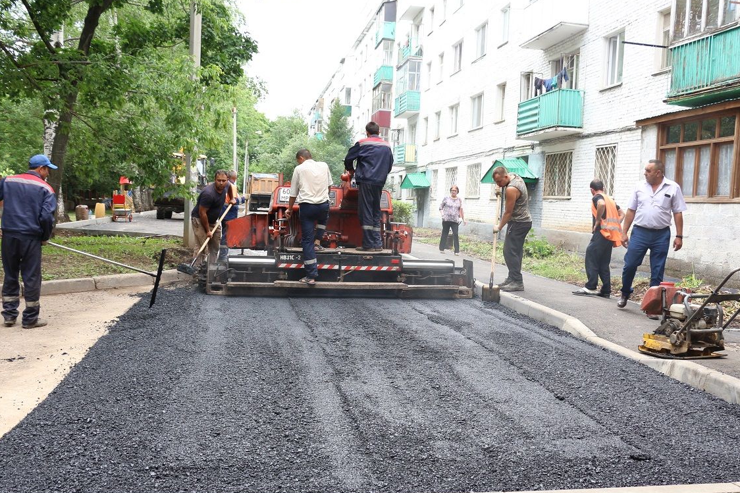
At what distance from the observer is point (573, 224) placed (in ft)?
59.7

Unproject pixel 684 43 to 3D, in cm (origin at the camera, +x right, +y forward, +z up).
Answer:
(610, 1288, 395)

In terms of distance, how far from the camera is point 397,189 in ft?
130

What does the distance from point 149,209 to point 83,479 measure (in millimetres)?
46126

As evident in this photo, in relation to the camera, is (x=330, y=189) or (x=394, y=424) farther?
(x=330, y=189)

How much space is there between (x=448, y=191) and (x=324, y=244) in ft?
63.6

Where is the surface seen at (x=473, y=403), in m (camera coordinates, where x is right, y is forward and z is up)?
(0.70, 4.45, -1.06)

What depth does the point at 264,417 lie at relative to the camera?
13.1 feet

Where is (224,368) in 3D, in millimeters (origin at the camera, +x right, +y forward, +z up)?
(-1146, 5129, -967)

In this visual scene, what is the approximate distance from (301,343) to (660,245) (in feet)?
15.6

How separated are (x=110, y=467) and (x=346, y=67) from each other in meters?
71.1

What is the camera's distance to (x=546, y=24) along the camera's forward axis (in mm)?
18543

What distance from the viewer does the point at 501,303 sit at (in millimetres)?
9165

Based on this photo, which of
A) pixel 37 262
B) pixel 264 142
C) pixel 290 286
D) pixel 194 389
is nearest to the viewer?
pixel 194 389

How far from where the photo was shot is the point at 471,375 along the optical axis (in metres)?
5.16

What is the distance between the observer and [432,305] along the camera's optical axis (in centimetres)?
879

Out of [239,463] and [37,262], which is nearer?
[239,463]

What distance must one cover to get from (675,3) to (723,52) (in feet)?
8.59

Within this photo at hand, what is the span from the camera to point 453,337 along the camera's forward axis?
6620 mm

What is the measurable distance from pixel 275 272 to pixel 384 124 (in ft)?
110

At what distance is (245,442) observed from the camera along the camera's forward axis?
3.59m

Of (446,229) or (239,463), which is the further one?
(446,229)

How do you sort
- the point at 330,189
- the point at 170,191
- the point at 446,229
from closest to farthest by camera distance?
the point at 330,189, the point at 170,191, the point at 446,229
